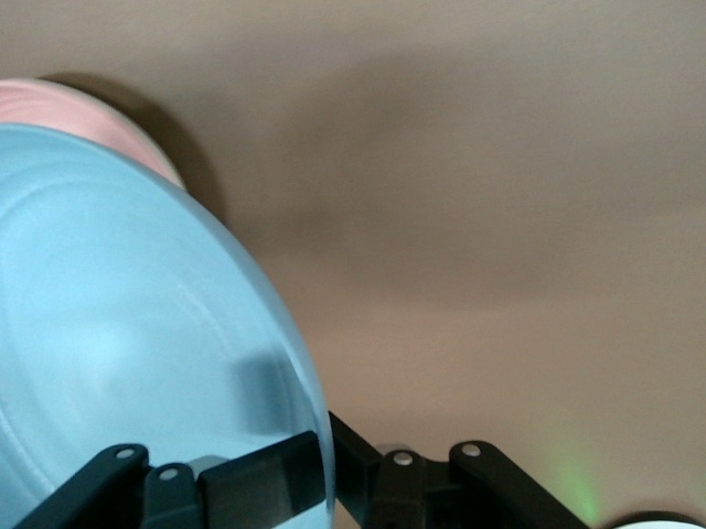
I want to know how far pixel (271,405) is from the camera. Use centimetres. Roughly 15.0 centimetres.
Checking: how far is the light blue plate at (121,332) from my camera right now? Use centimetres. It's about 16.0 centimetres away.
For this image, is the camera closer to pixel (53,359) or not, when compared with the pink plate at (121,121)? Yes.
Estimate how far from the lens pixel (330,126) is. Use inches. About 12.1 inches.
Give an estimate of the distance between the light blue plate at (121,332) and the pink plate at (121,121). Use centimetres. About 19.5 centimetres.
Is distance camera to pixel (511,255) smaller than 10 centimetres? No.
